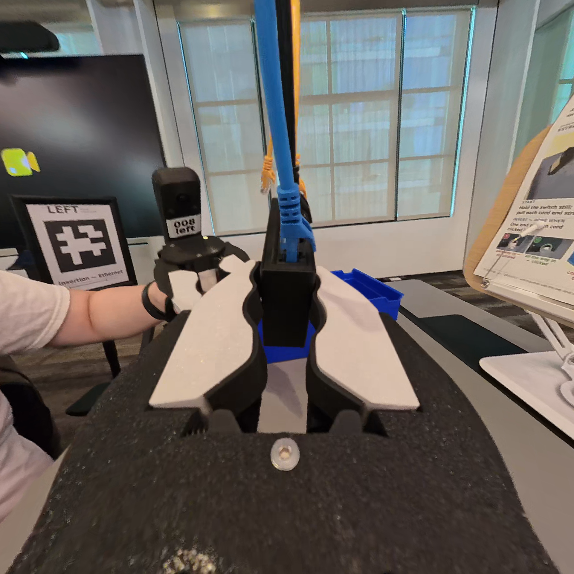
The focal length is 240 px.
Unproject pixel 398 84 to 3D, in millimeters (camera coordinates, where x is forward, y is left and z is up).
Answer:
(2624, -1220, 2207)

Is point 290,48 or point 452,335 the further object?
point 452,335

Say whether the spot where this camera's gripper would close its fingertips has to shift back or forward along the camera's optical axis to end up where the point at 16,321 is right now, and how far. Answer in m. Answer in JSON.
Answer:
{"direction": "forward", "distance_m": 0.211}

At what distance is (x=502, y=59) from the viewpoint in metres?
2.41

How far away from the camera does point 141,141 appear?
1.42m

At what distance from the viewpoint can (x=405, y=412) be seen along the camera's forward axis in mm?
61

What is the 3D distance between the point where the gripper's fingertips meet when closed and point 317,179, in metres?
3.00

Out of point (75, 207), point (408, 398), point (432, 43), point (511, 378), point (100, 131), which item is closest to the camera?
point (408, 398)

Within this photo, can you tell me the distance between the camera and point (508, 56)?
2.36 metres

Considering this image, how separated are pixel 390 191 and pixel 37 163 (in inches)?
123.79

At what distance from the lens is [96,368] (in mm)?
1781

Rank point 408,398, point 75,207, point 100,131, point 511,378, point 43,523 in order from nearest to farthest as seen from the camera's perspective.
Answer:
point 43,523 < point 408,398 < point 511,378 < point 75,207 < point 100,131

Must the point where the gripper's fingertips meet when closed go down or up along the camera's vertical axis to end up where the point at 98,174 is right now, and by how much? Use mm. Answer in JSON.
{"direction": "up", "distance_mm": 664}

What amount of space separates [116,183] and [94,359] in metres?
1.37

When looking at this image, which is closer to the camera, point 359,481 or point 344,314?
point 359,481

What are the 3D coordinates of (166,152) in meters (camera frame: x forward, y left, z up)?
(2.374, 1.189, 1.328)

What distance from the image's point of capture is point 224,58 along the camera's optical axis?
245.8 cm

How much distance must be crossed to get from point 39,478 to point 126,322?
208 millimetres

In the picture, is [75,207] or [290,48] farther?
[75,207]

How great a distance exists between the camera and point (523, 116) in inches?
99.65

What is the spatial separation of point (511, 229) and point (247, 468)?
446mm

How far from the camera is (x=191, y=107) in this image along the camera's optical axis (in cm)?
251.6

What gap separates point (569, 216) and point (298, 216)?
1.208 ft

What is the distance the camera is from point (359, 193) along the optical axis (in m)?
2.92

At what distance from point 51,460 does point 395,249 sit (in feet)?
10.85

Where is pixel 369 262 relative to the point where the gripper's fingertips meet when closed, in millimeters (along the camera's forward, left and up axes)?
(2957, -1064, 300)

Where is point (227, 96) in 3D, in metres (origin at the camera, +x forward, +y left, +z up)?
(2.556, 0.630, 2.023)
